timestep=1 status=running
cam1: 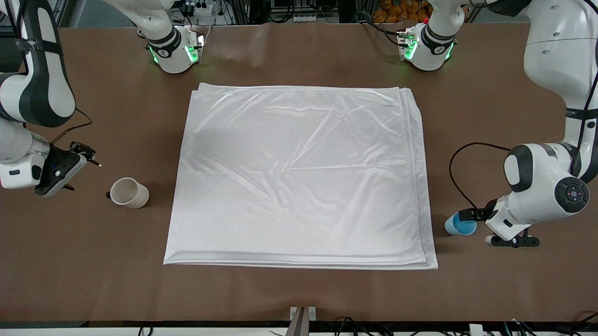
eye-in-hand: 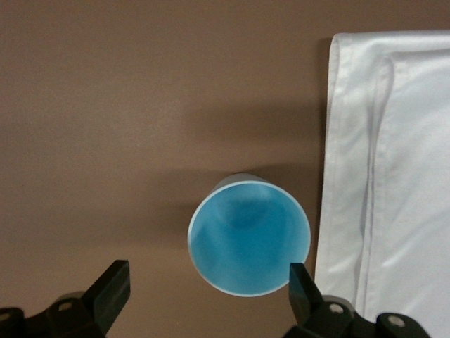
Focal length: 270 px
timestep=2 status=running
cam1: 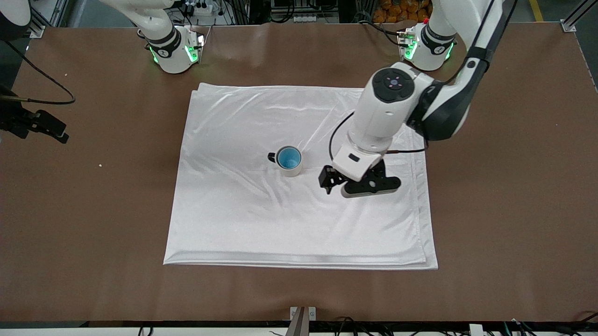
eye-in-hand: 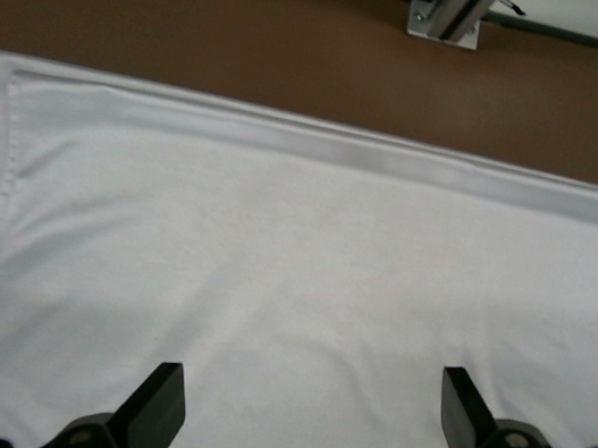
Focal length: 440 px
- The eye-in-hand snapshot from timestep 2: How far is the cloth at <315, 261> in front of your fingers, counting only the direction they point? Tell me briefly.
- I'd say 279 mm.
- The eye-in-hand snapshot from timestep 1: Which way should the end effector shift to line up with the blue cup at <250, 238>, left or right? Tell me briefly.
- The answer is right.
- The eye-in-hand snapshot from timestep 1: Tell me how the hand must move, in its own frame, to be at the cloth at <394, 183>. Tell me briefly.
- About 161 mm right, 45 mm up and 84 mm forward.
